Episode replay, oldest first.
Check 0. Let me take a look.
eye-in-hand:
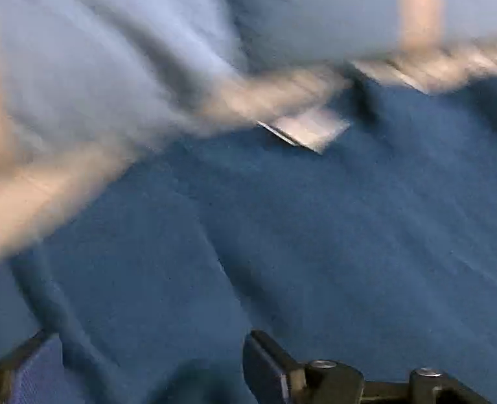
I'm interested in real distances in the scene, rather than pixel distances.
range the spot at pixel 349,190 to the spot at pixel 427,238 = 5.7 cm
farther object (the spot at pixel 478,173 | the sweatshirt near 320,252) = The spot at pixel 478,173
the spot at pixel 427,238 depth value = 25.6 cm
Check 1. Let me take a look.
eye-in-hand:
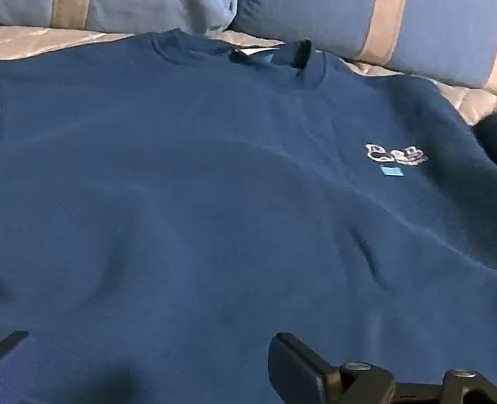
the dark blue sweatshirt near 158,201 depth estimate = 27.7 cm
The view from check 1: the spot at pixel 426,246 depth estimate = 31.9 cm
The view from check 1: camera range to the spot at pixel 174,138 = 33.9 cm
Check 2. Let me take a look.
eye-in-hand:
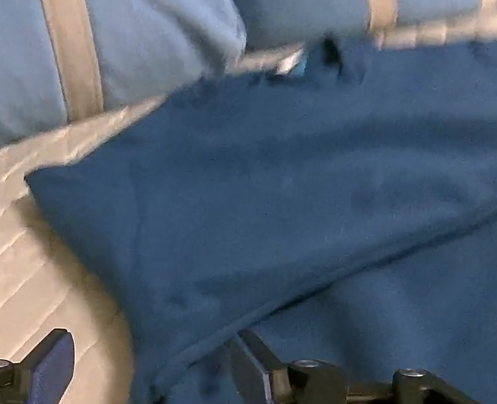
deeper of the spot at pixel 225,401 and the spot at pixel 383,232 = The spot at pixel 383,232
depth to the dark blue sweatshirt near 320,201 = 30.1 cm
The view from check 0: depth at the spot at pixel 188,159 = 31.5 cm
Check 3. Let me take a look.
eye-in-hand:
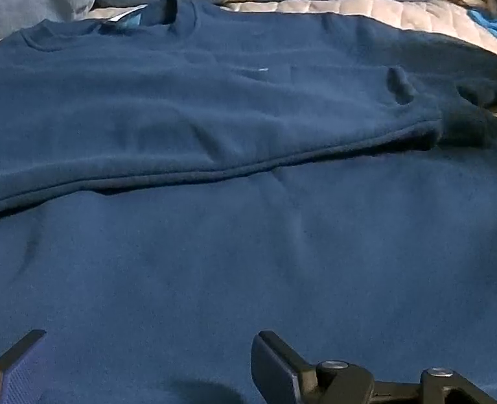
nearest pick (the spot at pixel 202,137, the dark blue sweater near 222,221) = The dark blue sweater near 222,221
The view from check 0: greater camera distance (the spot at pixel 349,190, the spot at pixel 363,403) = The spot at pixel 349,190
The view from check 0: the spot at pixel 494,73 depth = 38.4 cm
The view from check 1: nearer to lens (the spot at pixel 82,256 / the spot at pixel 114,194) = The spot at pixel 82,256
